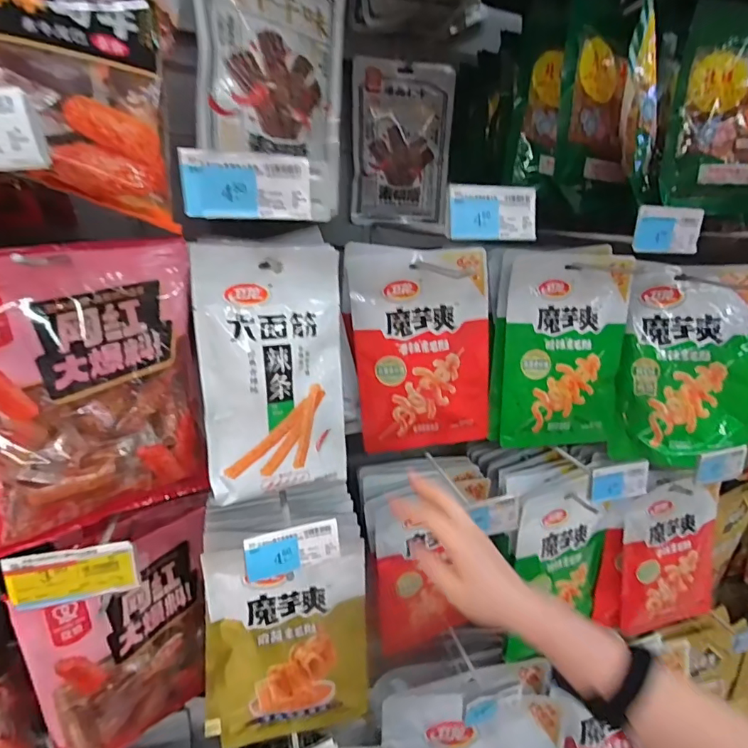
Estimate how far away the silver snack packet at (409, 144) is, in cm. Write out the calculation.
Endpoints: (404, 61), (392, 225)
True span ≈ 24.4 cm
Apparent span = sqrt((404 - 392)^2 + (225 - 61)^2) = 164 px
Focal length ≈ 470 px
Distance from the camera = focal length * true span / apparent span = 470 * 24.4 / 164 = 69.9 cm
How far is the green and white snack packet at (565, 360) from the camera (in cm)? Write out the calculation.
Endpoints: (572, 251), (558, 446)
True span ≈ 26.2 cm
Apparent span = sqrt((572 - 558)^2 + (446 - 251)^2) = 196 px
Distance from the camera = focal length * true span / apparent span = 470 * 26.2 / 196 = 62.8 cm
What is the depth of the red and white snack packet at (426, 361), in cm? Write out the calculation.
Endpoints: (417, 248), (417, 449)
True span ≈ 25.4 cm
Apparent span = 449 - 248 = 201 px
Distance from the camera = focal length * true span / apparent span = 470 * 25.4 / 201 = 59.4 cm
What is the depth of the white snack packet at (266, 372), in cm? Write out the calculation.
Endpoints: (260, 242), (274, 490)
True span ≈ 25.2 cm
Apparent span = sqrt((274 - 260)^2 + (490 - 242)^2) = 248 px
Distance from the camera = focal length * true span / apparent span = 470 * 25.2 / 248 = 47.8 cm
